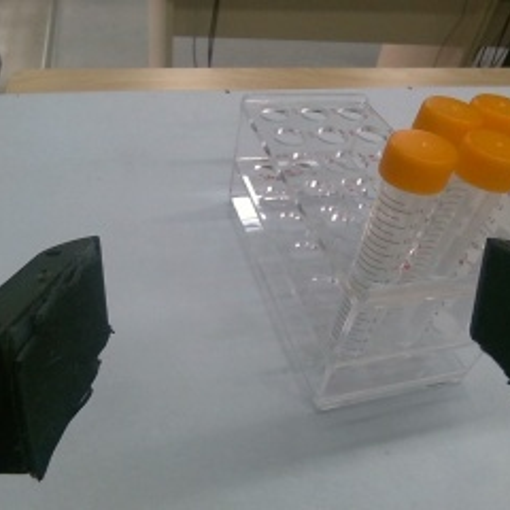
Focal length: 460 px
Q1. Taking depth into account, what's the distance between the orange-capped tube seen at (502, 111) and the orange cap seen at (419, 160)?
a. 2.3 inches
b. 1.4 inches
A1. a

Q2. I want to know how far the orange-capped tube seen at (502, 111) is from the camera.
a. 6.4 inches
b. 3.0 inches
A2. a

Q3. What would you say the width of the orange cap seen at (419, 160) is?
A3. 0.8 inches

Q4. Give the depth of the orange cap seen at (419, 160) relative to the camera.
a. 11.0 inches
b. 50.1 inches
c. 5.1 inches
d. 23.5 inches
A4. c

